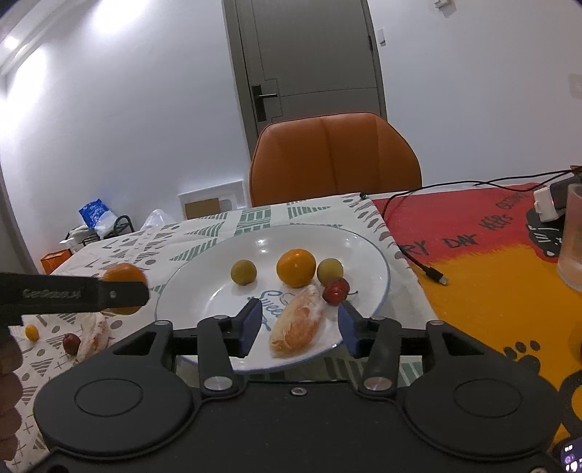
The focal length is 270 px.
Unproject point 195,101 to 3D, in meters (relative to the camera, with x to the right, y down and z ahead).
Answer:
(-0.647, -0.867, 1.455)

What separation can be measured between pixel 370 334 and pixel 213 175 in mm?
1736

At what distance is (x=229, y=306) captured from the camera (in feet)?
0.836

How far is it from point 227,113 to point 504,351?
1718mm

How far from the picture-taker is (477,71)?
623 millimetres

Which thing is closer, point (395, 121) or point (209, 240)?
point (209, 240)

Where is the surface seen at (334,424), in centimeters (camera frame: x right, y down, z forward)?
(0.7, 3.6, 4.4)

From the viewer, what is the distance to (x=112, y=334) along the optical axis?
0.235m

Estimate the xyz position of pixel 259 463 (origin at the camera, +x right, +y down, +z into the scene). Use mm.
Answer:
(-7, 38, 34)

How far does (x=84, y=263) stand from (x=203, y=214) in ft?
4.315

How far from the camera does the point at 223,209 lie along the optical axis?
1.729 meters

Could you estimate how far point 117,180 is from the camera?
1625 mm

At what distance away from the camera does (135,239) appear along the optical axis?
490 mm

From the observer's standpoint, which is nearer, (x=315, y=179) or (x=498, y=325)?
(x=498, y=325)

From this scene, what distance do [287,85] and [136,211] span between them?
4.473 ft

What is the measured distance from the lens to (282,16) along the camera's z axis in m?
1.249

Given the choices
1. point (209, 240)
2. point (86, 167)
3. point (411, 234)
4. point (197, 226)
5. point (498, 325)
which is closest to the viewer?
point (498, 325)

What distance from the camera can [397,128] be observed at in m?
1.441

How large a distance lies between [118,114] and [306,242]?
6.219ft

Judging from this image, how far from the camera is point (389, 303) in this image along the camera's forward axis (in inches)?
8.70

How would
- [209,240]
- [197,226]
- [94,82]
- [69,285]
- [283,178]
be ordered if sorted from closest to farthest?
1. [69,285]
2. [209,240]
3. [197,226]
4. [283,178]
5. [94,82]

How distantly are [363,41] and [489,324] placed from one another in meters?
1.760

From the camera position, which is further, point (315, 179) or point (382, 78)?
point (382, 78)
